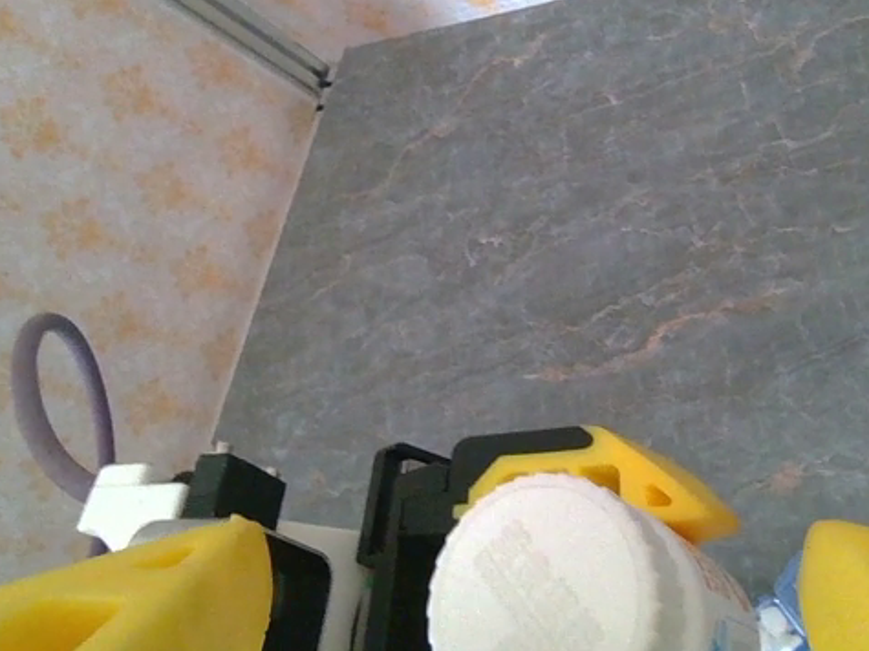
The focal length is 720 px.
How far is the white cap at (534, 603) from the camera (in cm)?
11.6
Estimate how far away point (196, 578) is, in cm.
7.4
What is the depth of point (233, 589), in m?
0.082
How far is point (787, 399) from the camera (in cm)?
38.8
